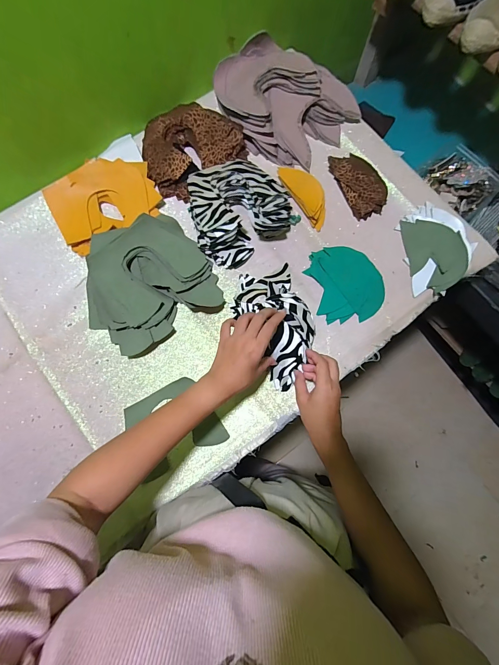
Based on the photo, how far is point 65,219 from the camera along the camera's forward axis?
1.781 ft

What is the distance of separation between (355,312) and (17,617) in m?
0.52

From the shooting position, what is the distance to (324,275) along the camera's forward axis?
1.744 ft

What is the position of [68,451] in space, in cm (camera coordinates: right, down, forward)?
(-28.4, 18.6, 47.4)

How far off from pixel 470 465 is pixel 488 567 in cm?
32.4

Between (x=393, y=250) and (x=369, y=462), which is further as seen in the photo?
(x=369, y=462)

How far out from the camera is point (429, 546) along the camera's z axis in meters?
1.06

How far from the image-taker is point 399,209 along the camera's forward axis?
0.57 metres

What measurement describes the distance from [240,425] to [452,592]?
1166mm

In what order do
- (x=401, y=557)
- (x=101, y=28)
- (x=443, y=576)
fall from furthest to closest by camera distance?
1. (x=443, y=576)
2. (x=101, y=28)
3. (x=401, y=557)

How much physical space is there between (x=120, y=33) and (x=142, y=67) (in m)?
0.05

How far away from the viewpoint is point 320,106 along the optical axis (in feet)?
1.91

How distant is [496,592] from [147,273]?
58.54 inches

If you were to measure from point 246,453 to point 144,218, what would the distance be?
0.42 metres

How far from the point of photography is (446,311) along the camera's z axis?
3.274 feet

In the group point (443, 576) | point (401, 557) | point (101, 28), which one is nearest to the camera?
point (401, 557)

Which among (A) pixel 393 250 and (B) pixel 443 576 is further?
(B) pixel 443 576

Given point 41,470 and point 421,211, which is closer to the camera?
point 41,470

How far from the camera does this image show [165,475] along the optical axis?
46.7cm

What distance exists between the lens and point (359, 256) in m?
0.54

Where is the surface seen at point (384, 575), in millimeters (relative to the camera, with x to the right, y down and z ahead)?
(146, 261, 324)

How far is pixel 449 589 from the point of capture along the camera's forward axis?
104.1 centimetres

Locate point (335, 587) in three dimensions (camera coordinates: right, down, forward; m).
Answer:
(0.060, 0.179, 0.212)
